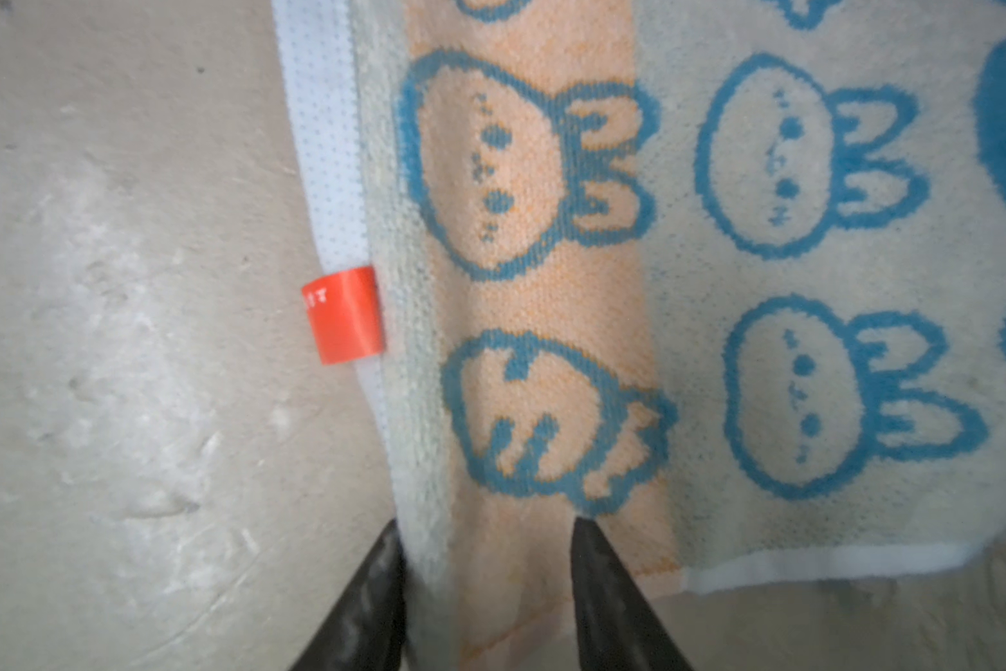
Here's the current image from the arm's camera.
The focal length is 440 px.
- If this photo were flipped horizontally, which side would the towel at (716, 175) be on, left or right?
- Left.
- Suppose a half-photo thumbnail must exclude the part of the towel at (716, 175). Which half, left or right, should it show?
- Left.
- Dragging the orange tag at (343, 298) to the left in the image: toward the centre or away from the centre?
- Away from the centre.
